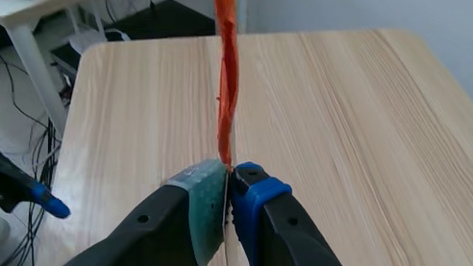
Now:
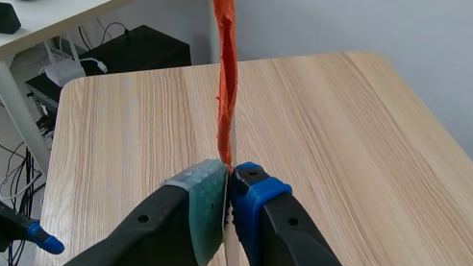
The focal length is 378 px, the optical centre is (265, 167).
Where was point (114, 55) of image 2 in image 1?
[138, 27]
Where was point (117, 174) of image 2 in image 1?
[134, 142]
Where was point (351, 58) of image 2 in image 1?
[383, 35]
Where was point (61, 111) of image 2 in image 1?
[79, 76]
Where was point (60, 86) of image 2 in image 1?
[81, 54]
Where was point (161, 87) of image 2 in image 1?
[182, 57]
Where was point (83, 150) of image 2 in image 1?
[100, 116]
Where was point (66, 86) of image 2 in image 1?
[87, 52]
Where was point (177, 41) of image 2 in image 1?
[202, 17]
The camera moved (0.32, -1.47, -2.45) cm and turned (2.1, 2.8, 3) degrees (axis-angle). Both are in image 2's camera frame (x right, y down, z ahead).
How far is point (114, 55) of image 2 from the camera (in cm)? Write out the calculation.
Same point in image 1: (138, 27)
Lens distortion: small
Without the rotation = (138, 27) rotated by (-2.1, -2.8, -3) degrees = (112, 47)
Parallax in y = 47 - 55 = -8 px, too small to triangulate
Estimated depth ~ 116.7 cm
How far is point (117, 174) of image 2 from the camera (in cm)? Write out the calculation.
Same point in image 1: (134, 142)
Lens distortion: small
Without the rotation = (134, 142) rotated by (-2.1, -2.8, -3) degrees = (112, 163)
Parallax in y = 163 - 174 = -11 px
Pixels from centre = 163 - 167 = -4 px
Depth = (focal length * move down - pixels from centre * move ahead) / parallax = (378 * (-1.47) - (-4) * (-2.45)) / (-11) = (-555.66 - 9.8) / (-11) = -565.46 / (-11) = 51.4 cm
